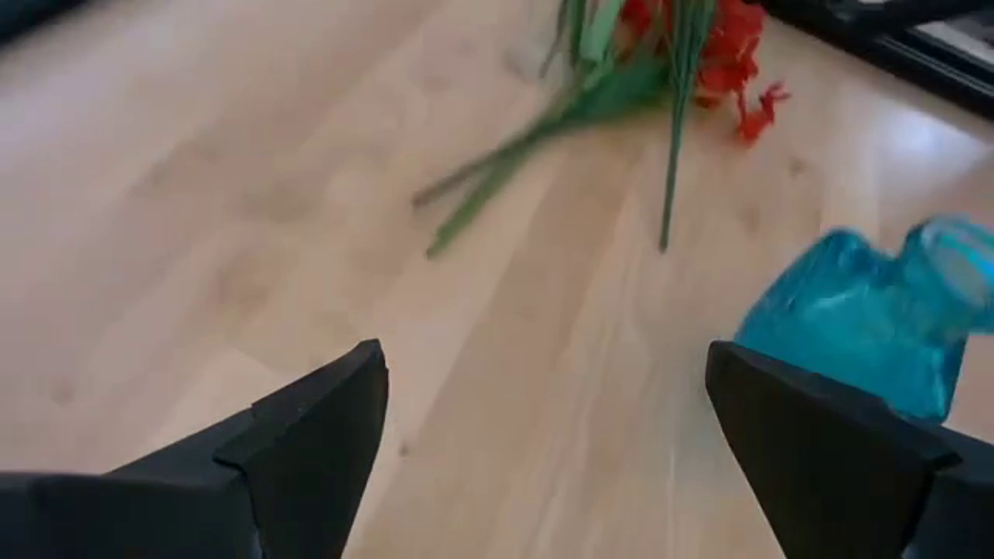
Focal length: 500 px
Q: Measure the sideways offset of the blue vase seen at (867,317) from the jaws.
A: 13.2 centimeters right
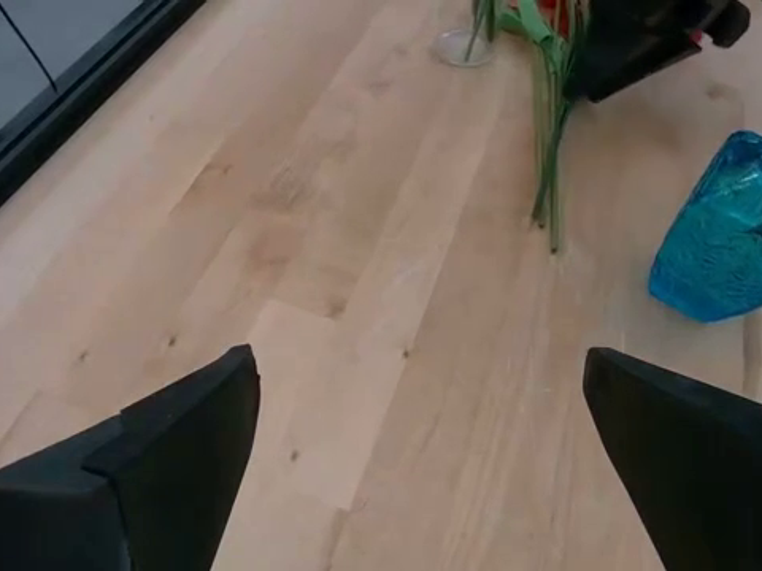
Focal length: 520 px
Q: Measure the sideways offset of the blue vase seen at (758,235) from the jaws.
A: 18.0 centimeters right
